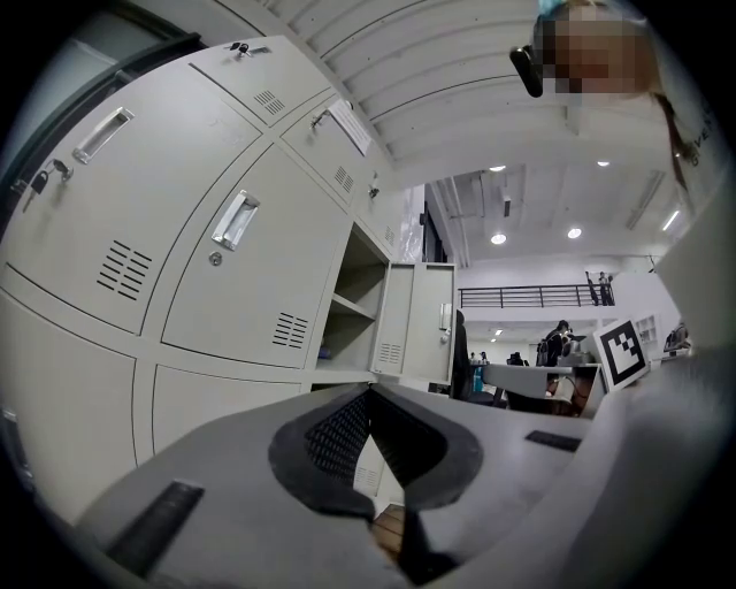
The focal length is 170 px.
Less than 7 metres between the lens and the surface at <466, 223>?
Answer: yes
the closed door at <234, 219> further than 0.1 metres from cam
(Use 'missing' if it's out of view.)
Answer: yes
